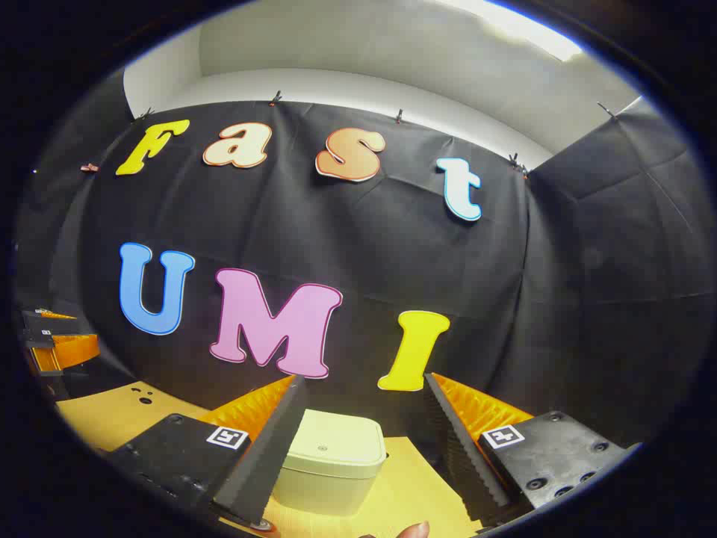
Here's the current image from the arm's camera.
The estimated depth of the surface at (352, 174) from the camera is 65 centimetres.
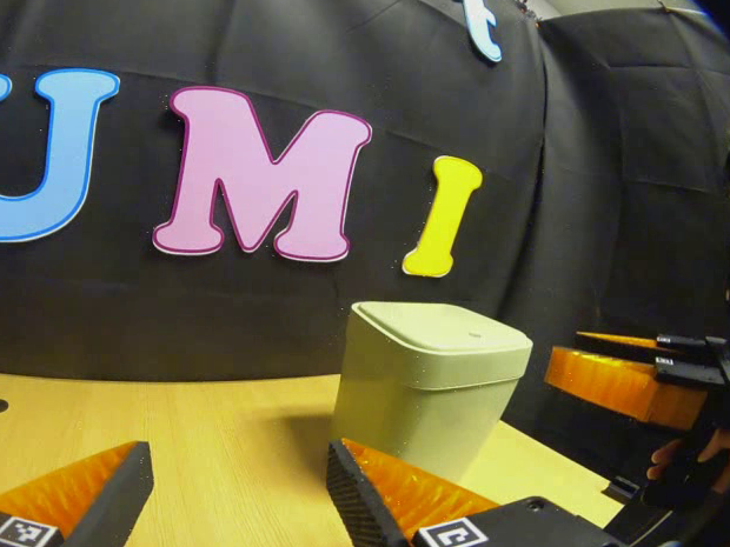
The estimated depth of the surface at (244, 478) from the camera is 43 centimetres.
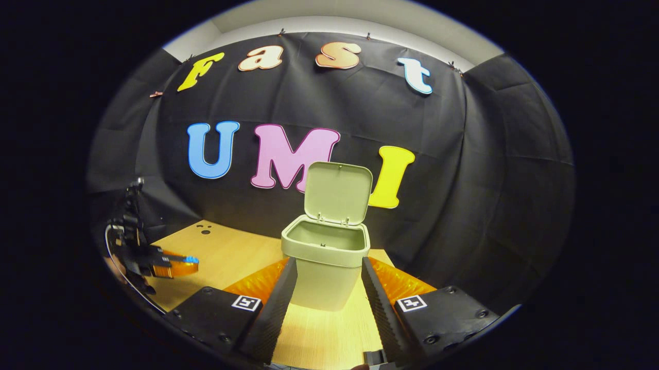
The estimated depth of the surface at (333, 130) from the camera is 60 centimetres.
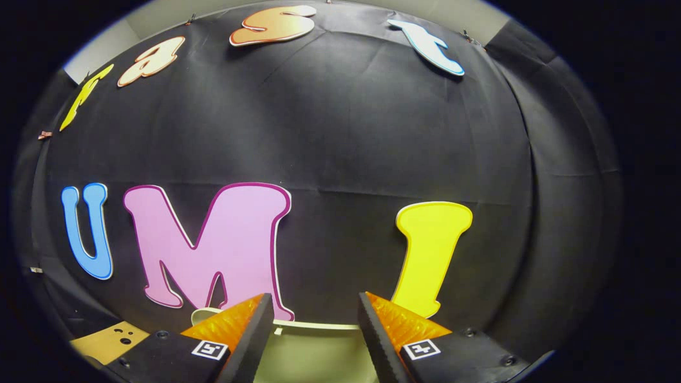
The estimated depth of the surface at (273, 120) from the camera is 29 centimetres.
